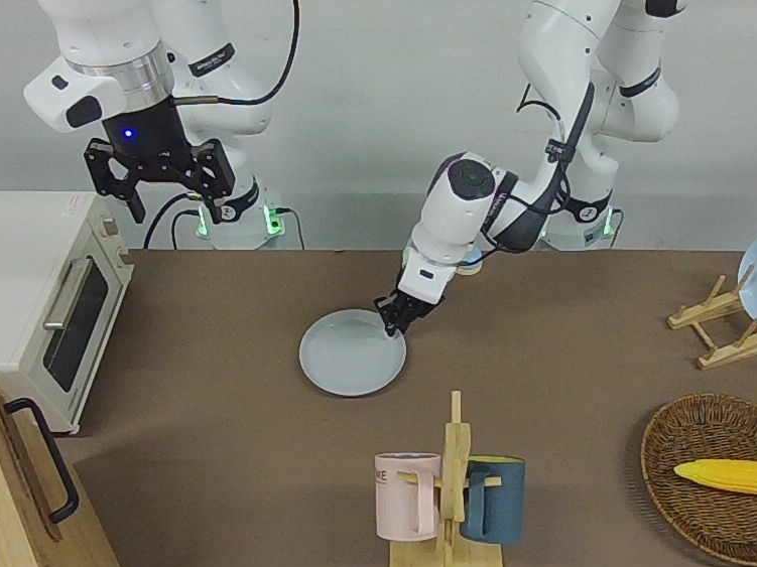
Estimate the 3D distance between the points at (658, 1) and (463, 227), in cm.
41.4
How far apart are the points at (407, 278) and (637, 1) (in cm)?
51.3
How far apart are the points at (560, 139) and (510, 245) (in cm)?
16.5
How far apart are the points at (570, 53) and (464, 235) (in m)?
0.277
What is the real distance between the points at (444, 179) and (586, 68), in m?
0.252
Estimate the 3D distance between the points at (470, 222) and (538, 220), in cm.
12.3
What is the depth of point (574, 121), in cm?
87.3
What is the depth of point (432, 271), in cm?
92.5
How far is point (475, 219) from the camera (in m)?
0.856
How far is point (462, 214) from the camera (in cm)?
84.3
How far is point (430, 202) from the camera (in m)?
0.866
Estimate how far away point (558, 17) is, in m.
0.813
